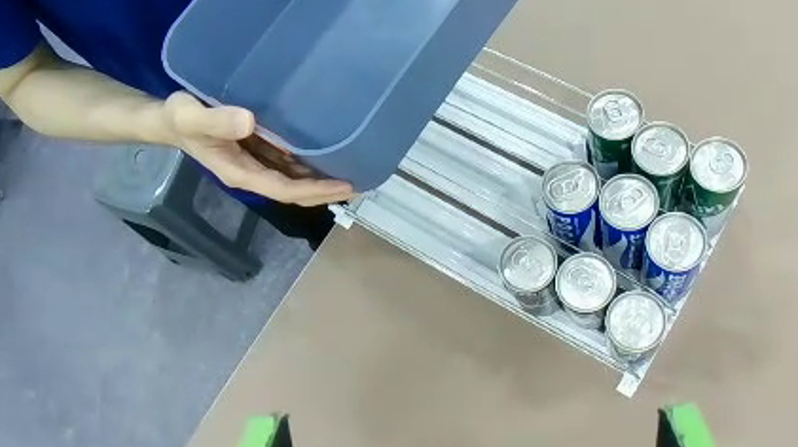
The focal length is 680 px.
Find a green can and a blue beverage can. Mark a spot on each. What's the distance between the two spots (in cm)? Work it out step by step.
Green can: at (660, 146), depth ≈ 58.3 cm
Blue beverage can: at (569, 184), depth ≈ 58.8 cm
Offset in the image plane ≈ 8.7 cm
Depth offset = 58.8 − 58.3 = 0.5 cm
Straight-line distance = √(offset in the image plane² + depth offset²) = √(8.7² + 0.5²) = 8.7 cm
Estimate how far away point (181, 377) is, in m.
1.680
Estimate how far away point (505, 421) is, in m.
0.667
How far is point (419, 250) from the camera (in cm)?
73.6
